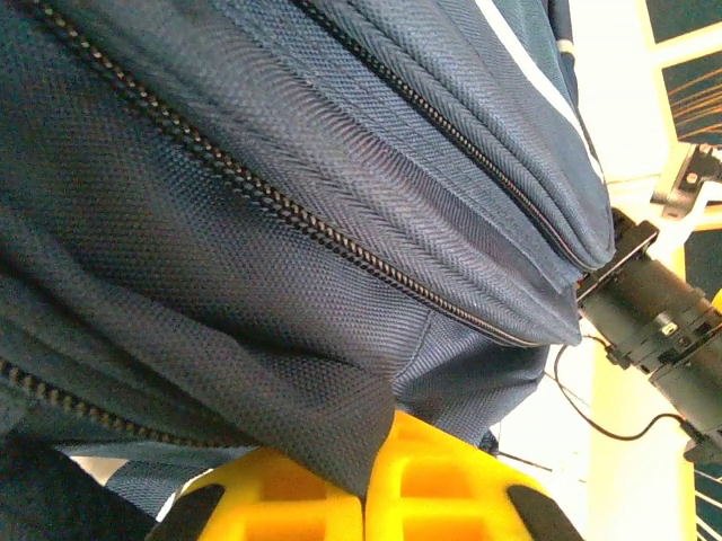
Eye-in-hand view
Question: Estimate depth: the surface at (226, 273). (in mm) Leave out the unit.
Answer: 65

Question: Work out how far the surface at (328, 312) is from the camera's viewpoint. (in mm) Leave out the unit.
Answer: 74

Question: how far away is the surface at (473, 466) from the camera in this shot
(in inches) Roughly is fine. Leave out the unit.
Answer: 3

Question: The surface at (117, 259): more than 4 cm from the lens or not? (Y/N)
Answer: Y

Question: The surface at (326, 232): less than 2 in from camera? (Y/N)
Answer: N

